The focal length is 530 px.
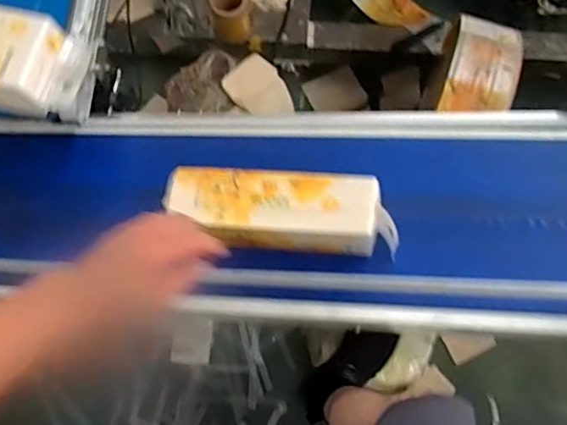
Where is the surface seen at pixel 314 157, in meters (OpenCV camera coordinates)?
(0.057, -0.104, 0.992)

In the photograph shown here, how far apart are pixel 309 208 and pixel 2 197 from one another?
592 millimetres

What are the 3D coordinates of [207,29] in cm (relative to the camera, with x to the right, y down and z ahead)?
(-22.0, -53.0, 154.1)

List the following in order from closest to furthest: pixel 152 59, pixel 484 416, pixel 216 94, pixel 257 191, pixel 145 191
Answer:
pixel 257 191
pixel 145 191
pixel 216 94
pixel 484 416
pixel 152 59

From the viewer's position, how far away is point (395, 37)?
5.082ft

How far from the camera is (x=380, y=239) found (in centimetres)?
88.0

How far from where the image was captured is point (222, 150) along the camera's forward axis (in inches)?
39.62

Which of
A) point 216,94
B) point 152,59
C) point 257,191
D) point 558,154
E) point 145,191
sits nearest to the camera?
point 257,191

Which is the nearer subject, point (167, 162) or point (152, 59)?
point (167, 162)

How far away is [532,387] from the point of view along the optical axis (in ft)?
5.08

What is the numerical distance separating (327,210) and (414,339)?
524mm

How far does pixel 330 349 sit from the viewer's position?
1211 mm

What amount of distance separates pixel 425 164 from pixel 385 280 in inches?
9.72

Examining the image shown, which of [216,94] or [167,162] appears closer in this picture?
[167,162]

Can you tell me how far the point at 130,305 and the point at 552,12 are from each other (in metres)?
1.70

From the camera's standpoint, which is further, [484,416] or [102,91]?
[484,416]

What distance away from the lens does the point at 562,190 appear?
899mm

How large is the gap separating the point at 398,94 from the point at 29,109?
1177 mm

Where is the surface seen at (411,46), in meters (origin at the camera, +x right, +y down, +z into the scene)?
(0.376, -0.490, 1.559)

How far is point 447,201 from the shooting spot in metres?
0.94

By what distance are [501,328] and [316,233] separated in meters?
0.38

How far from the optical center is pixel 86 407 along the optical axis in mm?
1388

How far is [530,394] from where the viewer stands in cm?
154.5
